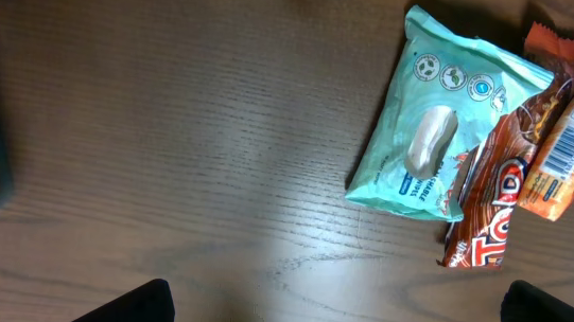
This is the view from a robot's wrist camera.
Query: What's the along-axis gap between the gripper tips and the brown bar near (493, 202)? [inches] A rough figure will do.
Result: ~5 in.
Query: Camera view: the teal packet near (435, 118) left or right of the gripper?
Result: Right.
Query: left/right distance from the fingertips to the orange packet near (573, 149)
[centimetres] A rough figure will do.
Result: 14 cm right.
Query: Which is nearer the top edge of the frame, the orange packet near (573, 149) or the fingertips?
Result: The orange packet near (573, 149).
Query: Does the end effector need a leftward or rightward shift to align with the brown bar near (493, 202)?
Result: Right.
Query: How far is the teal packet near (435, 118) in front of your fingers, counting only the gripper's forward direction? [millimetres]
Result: ~113 mm.
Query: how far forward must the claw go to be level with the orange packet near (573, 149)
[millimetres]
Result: ~120 mm.
